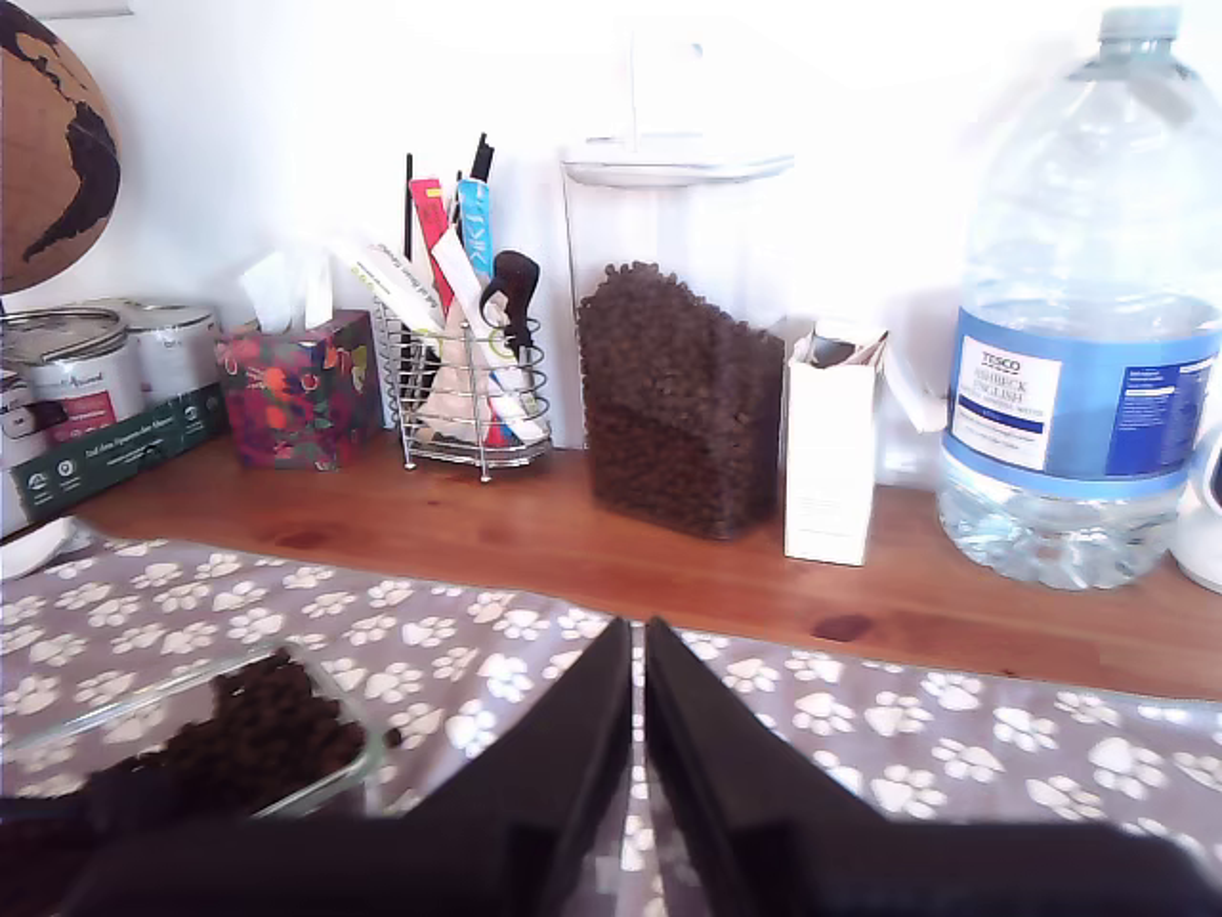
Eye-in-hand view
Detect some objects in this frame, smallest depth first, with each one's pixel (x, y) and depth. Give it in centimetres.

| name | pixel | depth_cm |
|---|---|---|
| clear container | [163, 707] | 48.5 |
| large plastic water bottle | [1091, 329] | 50.3 |
| patterned gray tablecloth | [451, 667] | 51.1 |
| white cardboard box | [831, 438] | 57.4 |
| clear container | [676, 289] | 61.9 |
| brown globe | [60, 170] | 62.2 |
| metal tin can | [21, 440] | 68.8 |
| metal tin can | [81, 360] | 72.1 |
| green box | [69, 472] | 73.2 |
| floral tissue box | [310, 400] | 76.4 |
| metal wire basket | [409, 371] | 76.6 |
| metal tin can | [174, 344] | 80.9 |

